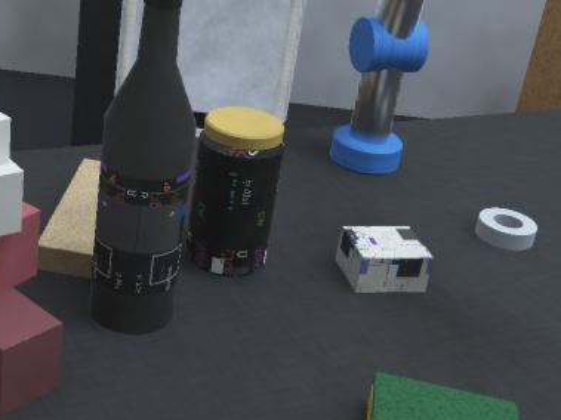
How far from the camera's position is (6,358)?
699mm

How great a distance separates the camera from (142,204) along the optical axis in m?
0.783

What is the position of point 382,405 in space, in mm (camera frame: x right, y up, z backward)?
(76, -148, -761)

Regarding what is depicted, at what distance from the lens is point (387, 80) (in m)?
1.179

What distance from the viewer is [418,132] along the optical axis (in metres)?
1.372

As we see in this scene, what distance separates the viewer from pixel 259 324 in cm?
88.9

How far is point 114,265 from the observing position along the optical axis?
812mm

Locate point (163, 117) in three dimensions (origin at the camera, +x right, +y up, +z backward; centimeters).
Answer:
(-9.1, 7.2, -75.9)

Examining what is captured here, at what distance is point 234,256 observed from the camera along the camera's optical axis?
3.071 ft

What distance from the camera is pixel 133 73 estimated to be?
760 millimetres

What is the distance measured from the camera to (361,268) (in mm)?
953
